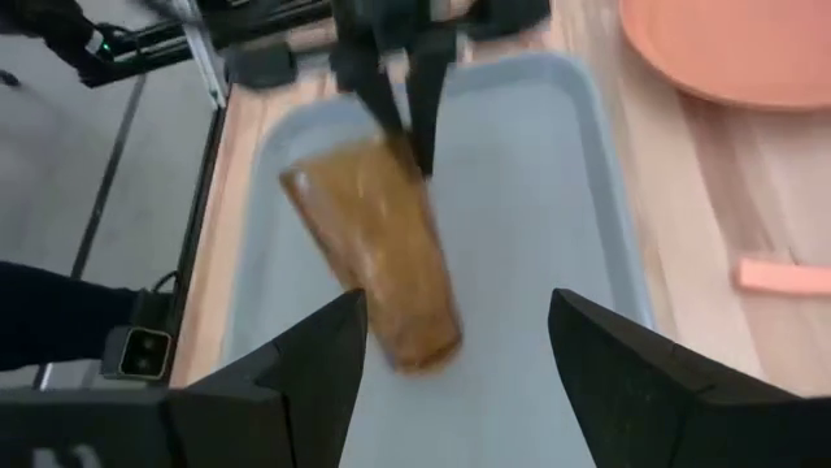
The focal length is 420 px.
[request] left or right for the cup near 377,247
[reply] left
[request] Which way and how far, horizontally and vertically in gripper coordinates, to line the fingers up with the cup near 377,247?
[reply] left 3.9cm, down 4.1cm
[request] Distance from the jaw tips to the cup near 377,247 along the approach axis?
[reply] 14.2cm
